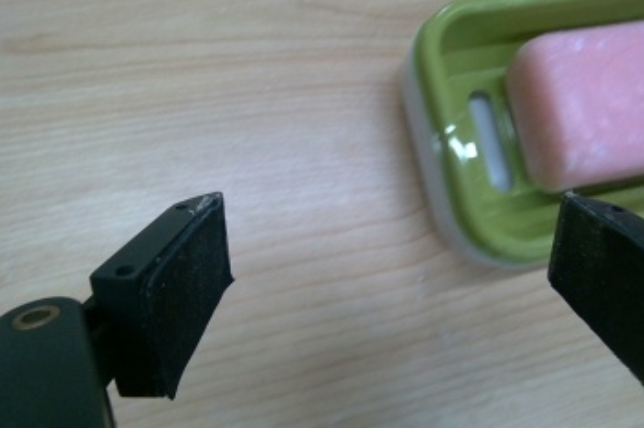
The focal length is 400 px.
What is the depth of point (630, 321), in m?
0.07
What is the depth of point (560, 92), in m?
0.13
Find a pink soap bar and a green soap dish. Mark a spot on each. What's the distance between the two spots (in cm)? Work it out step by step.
Pink soap bar: at (622, 88), depth ~ 13.1 cm
Green soap dish: at (476, 216), depth ~ 13.2 cm
Difference in the image plane ~ 6.4 cm
Depth difference = 13.2 - 13.1 = 0.1 cm
Straight-line distance = sqrt(difference in the image plane**2 + depth difference**2) = sqrt(6.4**2 + 0.1**2) = 6.4 cm
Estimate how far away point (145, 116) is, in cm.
15.6
